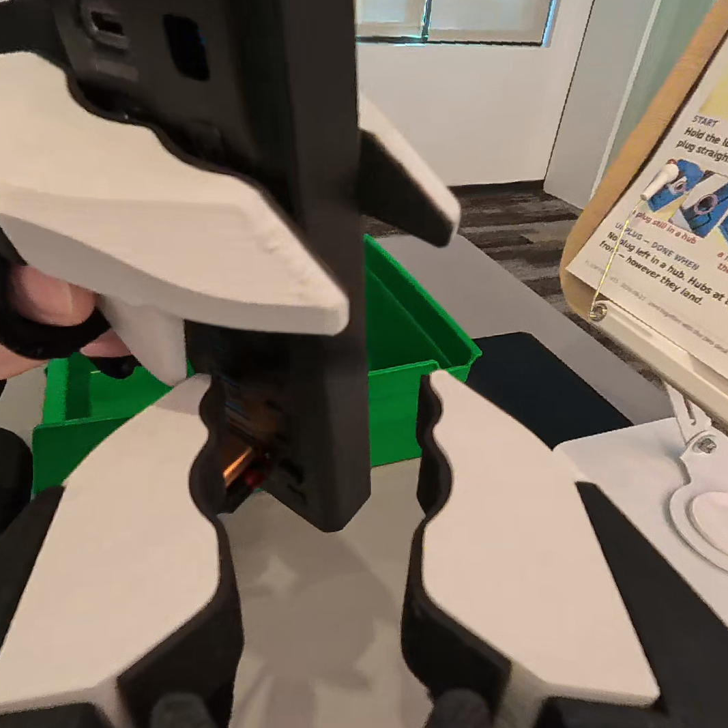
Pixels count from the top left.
For the spot at pixel (168, 540) and the spot at pixel (216, 714), which is farther from the camera? -> the spot at pixel (216, 714)
Work out how far the spot at pixel (257, 305) is from the camera's viewpoint. Spell it out. -> eight centimetres
what is the distance from camera to the spot at pixel (716, 389) minus the distance to the spot at pixel (173, 65)
Spell it out. -> twenty-one centimetres
Does the spot at pixel (549, 582) or the spot at pixel (467, 15) sit farther from the camera? -> the spot at pixel (467, 15)
